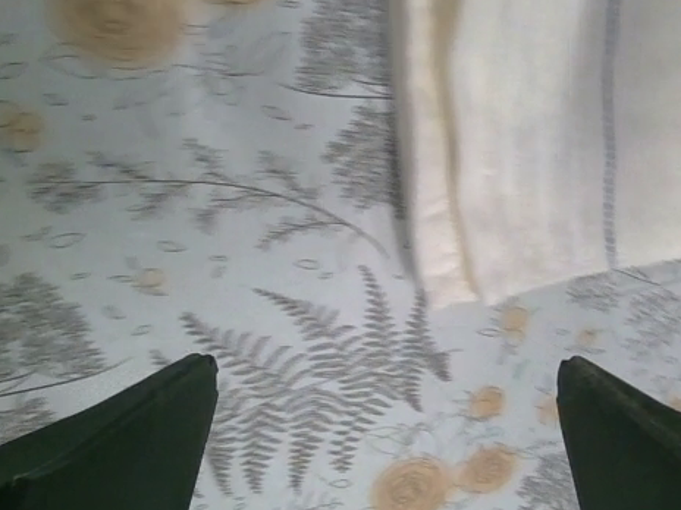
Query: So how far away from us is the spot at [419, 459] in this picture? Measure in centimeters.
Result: 29.5 cm
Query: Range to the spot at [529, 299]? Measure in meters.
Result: 0.281 m
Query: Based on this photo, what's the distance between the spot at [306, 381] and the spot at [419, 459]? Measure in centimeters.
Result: 7.2 cm
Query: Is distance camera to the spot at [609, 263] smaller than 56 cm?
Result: yes
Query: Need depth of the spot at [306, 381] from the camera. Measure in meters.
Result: 0.269 m
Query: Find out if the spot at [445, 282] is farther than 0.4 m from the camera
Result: no
